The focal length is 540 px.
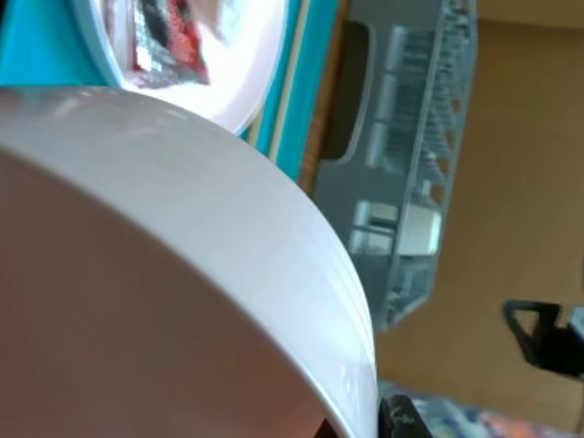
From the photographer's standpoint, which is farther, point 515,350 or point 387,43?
point 515,350

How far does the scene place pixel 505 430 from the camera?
1049 millimetres

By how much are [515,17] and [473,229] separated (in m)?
0.43

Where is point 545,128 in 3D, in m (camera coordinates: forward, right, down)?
(1.027, 0.511, -0.184)

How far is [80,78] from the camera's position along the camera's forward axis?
0.846 feet

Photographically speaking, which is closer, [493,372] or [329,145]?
[329,145]

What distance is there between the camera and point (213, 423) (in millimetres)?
118

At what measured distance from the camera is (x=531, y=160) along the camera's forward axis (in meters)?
1.03

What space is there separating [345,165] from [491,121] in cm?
62.3

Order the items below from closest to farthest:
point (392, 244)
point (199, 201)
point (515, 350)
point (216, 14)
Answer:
point (199, 201)
point (216, 14)
point (392, 244)
point (515, 350)

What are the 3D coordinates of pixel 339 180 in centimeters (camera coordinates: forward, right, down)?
(57.3, 5.2, -4.1)

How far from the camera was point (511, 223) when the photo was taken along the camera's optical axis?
1034mm

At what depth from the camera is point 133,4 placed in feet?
0.81

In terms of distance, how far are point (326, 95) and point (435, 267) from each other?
21.03 inches

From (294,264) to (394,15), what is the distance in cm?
55.4

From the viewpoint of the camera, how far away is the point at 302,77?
0.48 m

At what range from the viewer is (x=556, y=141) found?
3.337ft

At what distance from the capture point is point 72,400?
12.2cm

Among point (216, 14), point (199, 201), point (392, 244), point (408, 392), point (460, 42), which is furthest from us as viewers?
point (408, 392)

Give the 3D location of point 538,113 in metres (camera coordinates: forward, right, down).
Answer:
(1.035, 0.500, -0.215)

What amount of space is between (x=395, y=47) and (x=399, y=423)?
1.780ft

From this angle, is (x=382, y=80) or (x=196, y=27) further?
(x=382, y=80)

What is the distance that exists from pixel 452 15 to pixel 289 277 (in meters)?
0.81
